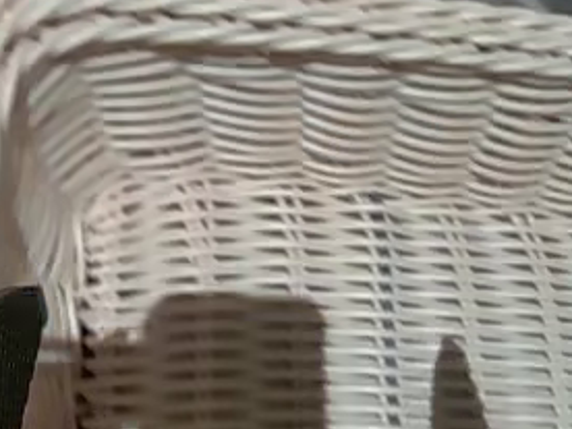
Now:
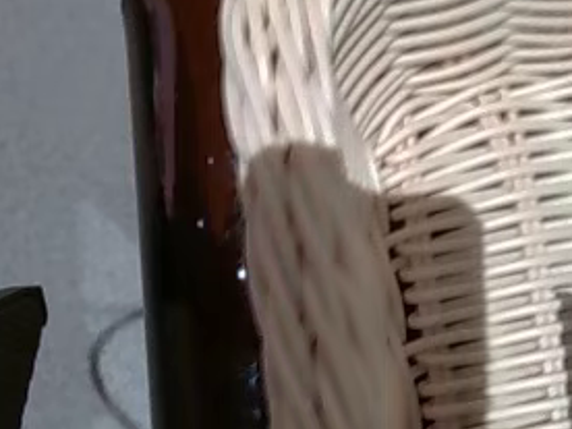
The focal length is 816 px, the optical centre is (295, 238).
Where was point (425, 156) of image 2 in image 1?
[129, 227]
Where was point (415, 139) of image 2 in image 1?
[123, 212]
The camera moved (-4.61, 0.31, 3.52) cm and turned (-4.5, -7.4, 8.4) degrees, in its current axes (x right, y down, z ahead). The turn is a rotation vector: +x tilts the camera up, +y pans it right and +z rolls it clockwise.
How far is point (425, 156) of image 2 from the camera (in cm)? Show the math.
In image 1: (129, 227)
Lens distortion: small
With the camera's turn undone = (129, 227) rotated by (4.5, 7.4, -8.4) degrees = (231, 180)
Parallax in x = 231 - 425 = -194 px
Pixels from centre = 231 - 295 = -64 px
Depth = (focal length · move right - pixels from centre · move ahead) / parallax = (816 · (-4.61) - (-64) · 3.52) / (-194) = (-3761.76 - (-225.28)) / (-194) = -3536.48 / (-194) = 18.2 cm
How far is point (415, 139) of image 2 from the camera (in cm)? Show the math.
In image 1: (123, 212)
Lens distortion: small
With the camera's turn undone = (123, 212) rotated by (4.5, 7.4, -8.4) degrees = (223, 166)
Parallax in x = 223 - 415 = -192 px
Pixels from centre = 223 - 295 = -72 px
Depth = (focal length · move right - pixels from centre · move ahead) / parallax = (816 · (-4.61) - (-72) · 3.52) / (-192) = (-3761.76 - (-253.44)) / (-192) = -3508.32 / (-192) = 18.3 cm
